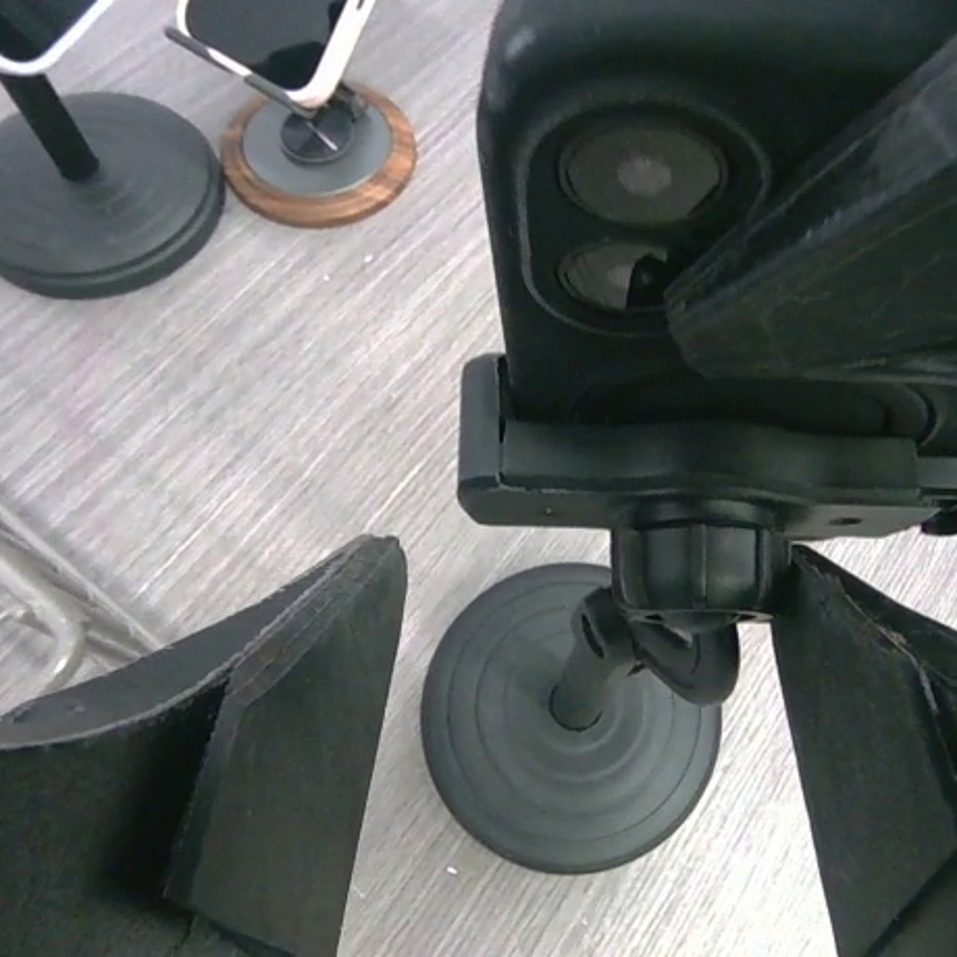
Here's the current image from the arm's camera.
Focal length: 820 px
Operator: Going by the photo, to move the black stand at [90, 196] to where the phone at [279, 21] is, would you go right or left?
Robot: right
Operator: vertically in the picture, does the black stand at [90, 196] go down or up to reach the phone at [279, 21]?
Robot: up
